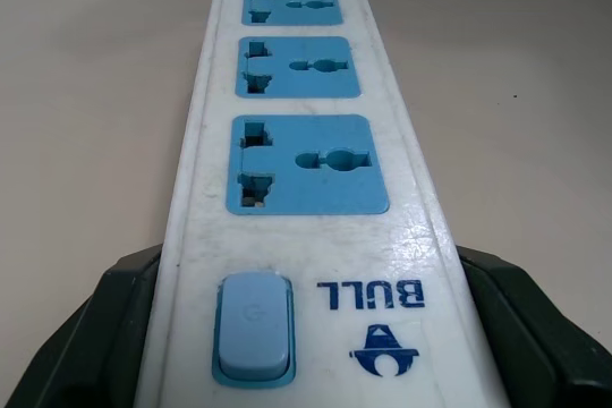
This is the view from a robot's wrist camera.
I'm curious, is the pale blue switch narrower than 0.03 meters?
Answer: yes
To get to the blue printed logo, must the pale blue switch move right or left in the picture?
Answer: right
